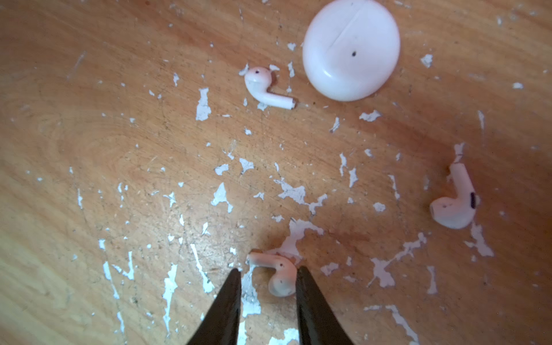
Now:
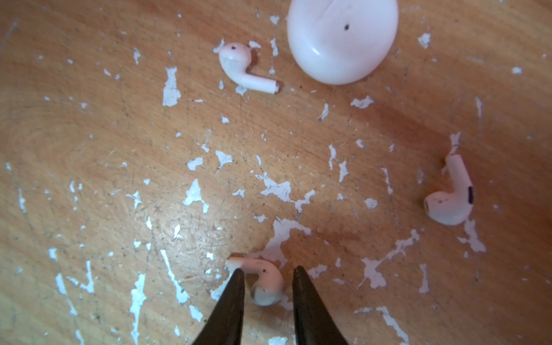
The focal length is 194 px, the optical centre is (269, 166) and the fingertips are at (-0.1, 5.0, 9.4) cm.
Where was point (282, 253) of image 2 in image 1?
[298, 251]
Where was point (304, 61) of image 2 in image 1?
[317, 82]
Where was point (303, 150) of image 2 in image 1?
[316, 158]
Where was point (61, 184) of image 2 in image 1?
[111, 185]
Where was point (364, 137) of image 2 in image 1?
[371, 147]
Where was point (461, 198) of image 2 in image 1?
[464, 203]
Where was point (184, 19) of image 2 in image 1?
[215, 49]
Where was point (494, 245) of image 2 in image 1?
[502, 250]
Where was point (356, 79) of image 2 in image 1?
[363, 96]
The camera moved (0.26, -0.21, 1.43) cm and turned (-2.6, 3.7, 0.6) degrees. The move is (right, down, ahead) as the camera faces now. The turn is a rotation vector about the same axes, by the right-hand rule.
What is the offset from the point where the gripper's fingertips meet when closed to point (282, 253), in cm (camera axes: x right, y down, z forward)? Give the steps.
Match in image 1: (298, 251)
Lens distortion: small, but non-square pixels can throw off triangulation
Depth by eye ≈ 10.3 cm
Right of the camera ≈ 0.7 cm
Down from the camera ≈ 4.3 cm
From the fingertips = (right, down, depth) - fingertips = (0.7, 4.3, 10.3) - (-0.1, 5.0, 9.4) = (0.8, -0.7, 0.9) cm
If I closed now, would that point be between the fingertips? maybe
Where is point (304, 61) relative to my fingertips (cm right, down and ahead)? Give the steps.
Match in image 1: (317, 82)
Lens distortion: small
Without the rotation = (317, 82) rotated by (2.6, -3.7, -0.6) degrees = (304, 72)
Disparity in y = 72 - 61 = 11 px
Pixels from centre = 72 - 166 = -94 px
Depth = (focal length · move down - pixels from centre · move ahead) / disparity = (194 · (-0.21) - (-94) · 1.43) / 11 = (-40.74 - (-134.42)) / 11 = 93.68 / 11 = 8.5 cm
Right of the camera ≈ 1.5 cm
Down from the camera ≈ -4.3 cm
From the fingertips = (right, down, depth) - fingertips = (1.5, -4.3, 8.5) - (-0.1, 5.0, 9.4) = (1.6, -9.3, -0.9) cm
If I closed now, would that point be between the fingertips? no
